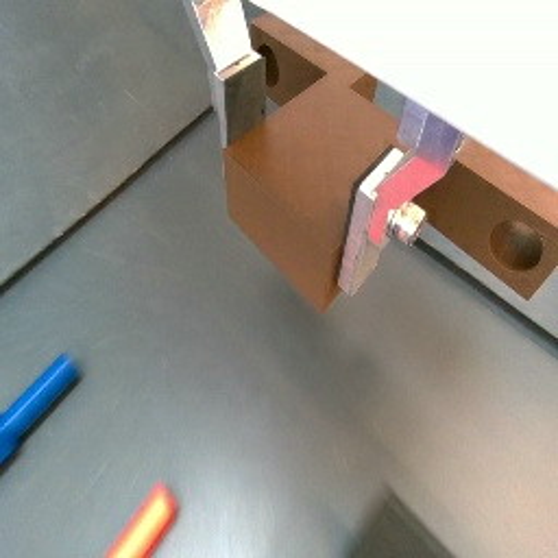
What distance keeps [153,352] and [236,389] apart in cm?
6.3

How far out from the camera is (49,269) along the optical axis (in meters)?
0.271

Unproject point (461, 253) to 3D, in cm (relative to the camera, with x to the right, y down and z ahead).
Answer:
(14.4, -1.6, 25.8)

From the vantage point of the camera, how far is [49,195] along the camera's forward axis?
271mm

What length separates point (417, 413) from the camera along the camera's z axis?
0.719ft

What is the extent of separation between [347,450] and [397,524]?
0.051 meters

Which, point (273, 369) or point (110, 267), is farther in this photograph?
point (110, 267)

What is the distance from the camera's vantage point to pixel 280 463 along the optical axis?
0.207m

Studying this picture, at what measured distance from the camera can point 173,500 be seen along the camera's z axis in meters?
0.198

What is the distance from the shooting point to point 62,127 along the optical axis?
0.274 m

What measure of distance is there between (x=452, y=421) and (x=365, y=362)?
60 mm

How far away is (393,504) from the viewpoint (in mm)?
163

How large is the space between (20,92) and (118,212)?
0.308 feet

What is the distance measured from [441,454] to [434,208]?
11.4cm

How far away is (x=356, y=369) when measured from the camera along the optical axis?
0.763 ft

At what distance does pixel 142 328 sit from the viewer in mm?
247

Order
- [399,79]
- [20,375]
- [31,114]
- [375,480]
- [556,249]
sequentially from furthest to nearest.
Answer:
[31,114] > [20,375] > [375,480] > [556,249] > [399,79]

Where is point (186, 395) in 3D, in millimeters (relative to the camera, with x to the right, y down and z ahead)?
(-57, 57, 226)

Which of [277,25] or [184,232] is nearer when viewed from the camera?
[277,25]

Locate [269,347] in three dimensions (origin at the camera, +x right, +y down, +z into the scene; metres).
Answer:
(-0.002, 0.035, 0.240)

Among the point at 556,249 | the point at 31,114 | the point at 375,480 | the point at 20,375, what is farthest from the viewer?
the point at 31,114

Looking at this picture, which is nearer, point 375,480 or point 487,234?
point 487,234

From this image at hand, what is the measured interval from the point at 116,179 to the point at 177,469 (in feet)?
0.646
